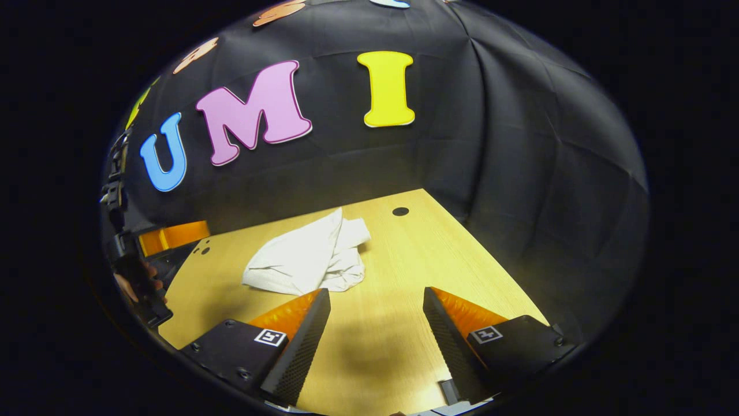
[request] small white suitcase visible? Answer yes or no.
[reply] no
